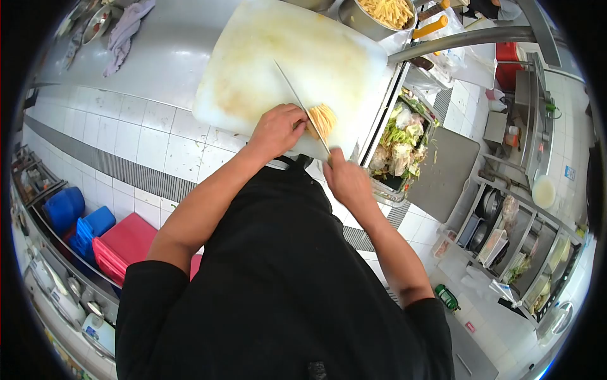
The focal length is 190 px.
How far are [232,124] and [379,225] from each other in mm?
374

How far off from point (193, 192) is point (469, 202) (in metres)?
2.825

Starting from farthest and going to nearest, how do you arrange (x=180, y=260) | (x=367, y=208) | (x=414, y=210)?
(x=414, y=210)
(x=367, y=208)
(x=180, y=260)

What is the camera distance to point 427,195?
0.678 metres

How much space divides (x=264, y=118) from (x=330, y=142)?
6.47 inches

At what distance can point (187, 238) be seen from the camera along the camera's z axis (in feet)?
0.857

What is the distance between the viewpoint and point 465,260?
152.1cm

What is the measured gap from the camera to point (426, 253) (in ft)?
6.954

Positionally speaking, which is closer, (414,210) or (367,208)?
(367,208)

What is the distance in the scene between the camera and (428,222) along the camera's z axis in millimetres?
1805

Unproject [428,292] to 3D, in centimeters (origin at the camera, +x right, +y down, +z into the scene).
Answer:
(23.0, 19.2, 27.5)

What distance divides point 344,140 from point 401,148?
0.386m

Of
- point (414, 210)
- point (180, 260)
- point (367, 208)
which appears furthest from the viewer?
point (414, 210)

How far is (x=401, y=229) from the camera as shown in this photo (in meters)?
1.732

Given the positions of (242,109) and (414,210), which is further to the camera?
(414,210)

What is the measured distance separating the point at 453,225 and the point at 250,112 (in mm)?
2602

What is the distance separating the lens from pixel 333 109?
0.411 meters

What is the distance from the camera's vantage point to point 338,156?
0.383 meters

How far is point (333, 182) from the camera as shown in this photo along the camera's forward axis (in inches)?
15.38

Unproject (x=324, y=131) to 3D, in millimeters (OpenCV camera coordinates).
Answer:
(39, -131, 419)

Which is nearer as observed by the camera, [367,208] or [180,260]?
[180,260]

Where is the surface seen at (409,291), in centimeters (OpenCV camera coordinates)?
(20.6, 20.1, 31.1)

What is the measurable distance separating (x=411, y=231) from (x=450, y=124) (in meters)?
1.162
